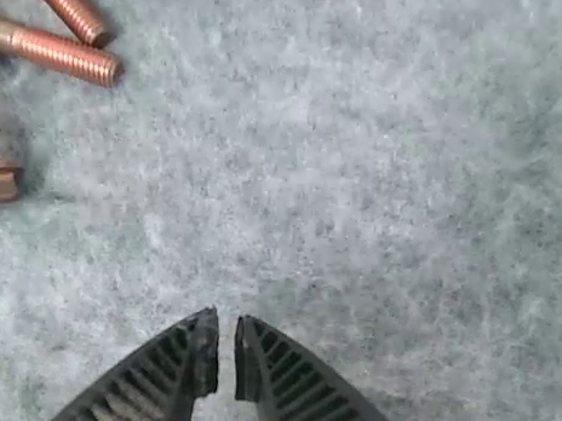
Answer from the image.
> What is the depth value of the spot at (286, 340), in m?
0.115
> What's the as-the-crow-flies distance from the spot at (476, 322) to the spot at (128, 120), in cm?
11.4
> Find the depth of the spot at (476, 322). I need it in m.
0.146
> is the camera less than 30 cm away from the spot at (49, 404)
Yes
